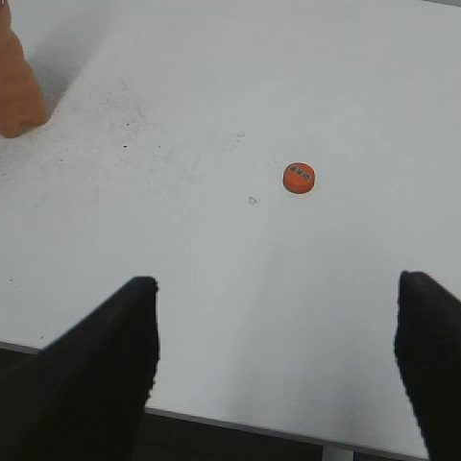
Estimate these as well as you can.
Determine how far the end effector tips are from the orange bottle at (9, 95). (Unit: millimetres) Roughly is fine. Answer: about 379mm
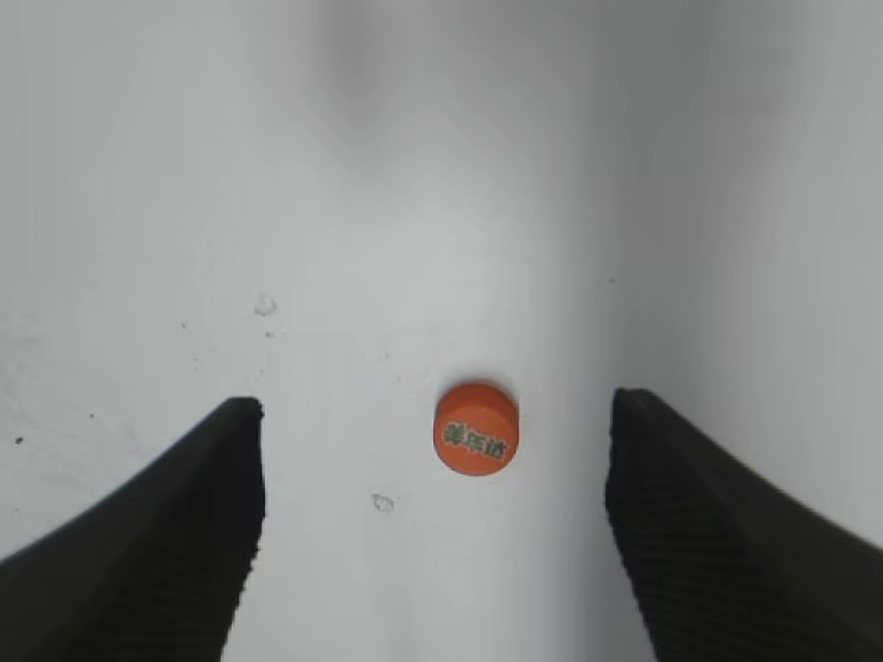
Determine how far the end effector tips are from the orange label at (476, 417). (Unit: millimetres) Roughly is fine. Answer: about 102mm
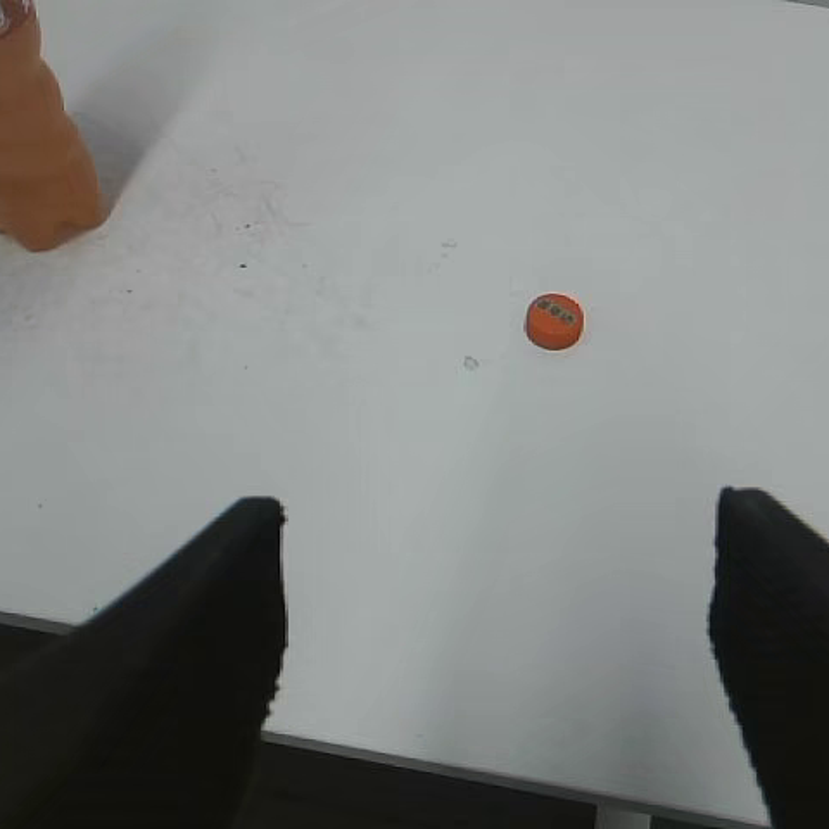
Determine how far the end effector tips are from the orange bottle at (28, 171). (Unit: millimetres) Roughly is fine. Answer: about 374mm
